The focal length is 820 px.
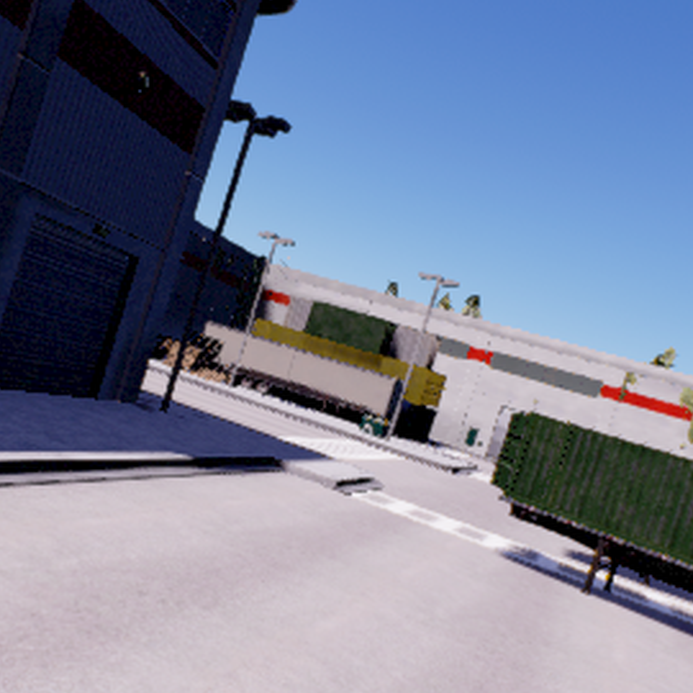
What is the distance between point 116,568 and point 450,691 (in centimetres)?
424

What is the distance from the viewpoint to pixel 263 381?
55.9m

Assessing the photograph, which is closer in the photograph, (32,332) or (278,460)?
(32,332)

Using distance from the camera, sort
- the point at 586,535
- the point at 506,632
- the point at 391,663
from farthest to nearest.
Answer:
the point at 586,535 > the point at 506,632 > the point at 391,663

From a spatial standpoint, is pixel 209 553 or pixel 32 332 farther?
pixel 32 332

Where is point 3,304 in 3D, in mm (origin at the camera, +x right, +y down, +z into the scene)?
(-8320, -981, 19172)

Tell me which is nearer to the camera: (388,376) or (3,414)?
(3,414)

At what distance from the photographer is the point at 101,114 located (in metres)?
20.7

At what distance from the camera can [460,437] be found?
7093 cm

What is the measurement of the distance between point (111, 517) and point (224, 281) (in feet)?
197

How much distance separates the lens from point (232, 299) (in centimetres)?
7351

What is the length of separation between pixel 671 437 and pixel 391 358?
74.5ft

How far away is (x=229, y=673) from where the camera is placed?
7.84 m

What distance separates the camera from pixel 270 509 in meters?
16.9

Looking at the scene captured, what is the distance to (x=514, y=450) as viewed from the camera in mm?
20599

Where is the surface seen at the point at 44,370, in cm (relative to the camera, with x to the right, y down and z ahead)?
(-834, 72, 2183)

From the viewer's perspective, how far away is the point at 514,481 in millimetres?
20248

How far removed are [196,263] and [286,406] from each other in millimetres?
20879

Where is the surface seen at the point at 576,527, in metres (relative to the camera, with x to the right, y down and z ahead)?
(5.18, 4.22, 19.29)

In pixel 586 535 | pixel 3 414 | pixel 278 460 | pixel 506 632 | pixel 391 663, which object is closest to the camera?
pixel 391 663

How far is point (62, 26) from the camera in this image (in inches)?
723

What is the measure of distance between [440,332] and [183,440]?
2089 inches

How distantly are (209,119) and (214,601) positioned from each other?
18.6 metres
